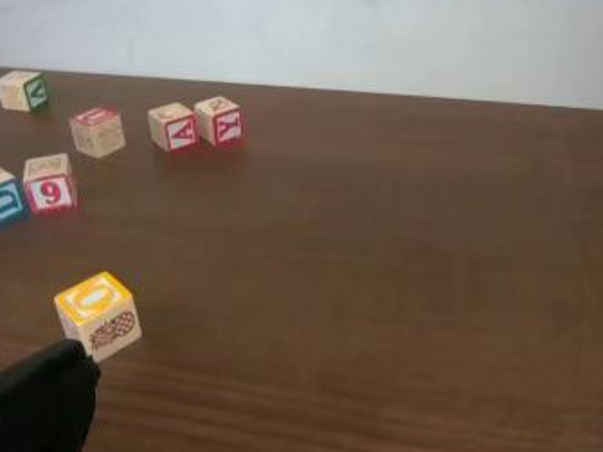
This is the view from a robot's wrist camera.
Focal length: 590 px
Guess how far the block at <94, 305> is from the lens.
A. 83.5cm B. 18.2cm C. 50.3cm D. 30.3cm

D

What's the left-right separation from the fingertips to the block at <94, 305>?
A. left by 14.5cm B. right by 14.5cm

A

